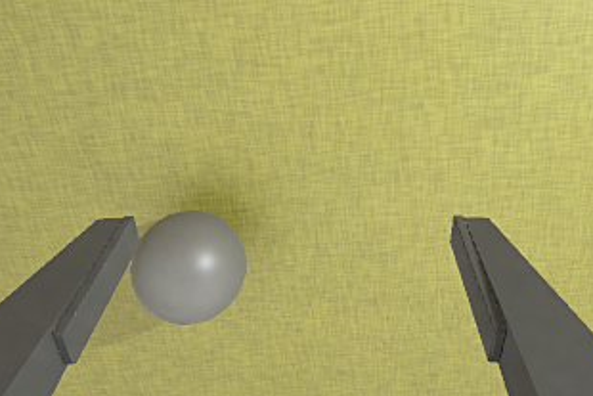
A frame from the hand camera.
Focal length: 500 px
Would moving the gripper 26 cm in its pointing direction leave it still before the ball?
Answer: no
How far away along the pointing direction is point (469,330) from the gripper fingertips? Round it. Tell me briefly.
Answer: 15 cm along the approach axis.
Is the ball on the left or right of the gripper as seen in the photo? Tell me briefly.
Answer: Left, judging by the image.
